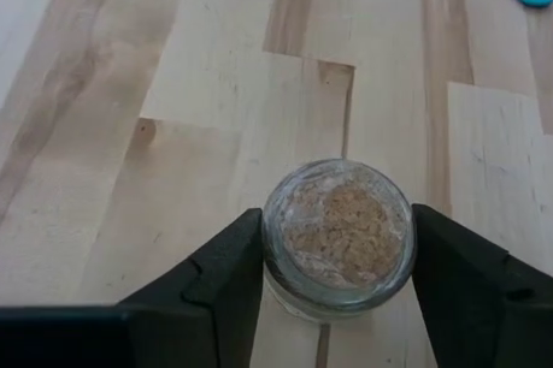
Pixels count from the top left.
- the jar at (337, 225) aperture needed: 35 millimeters
- range to the jar at (337, 225): 87 millimeters
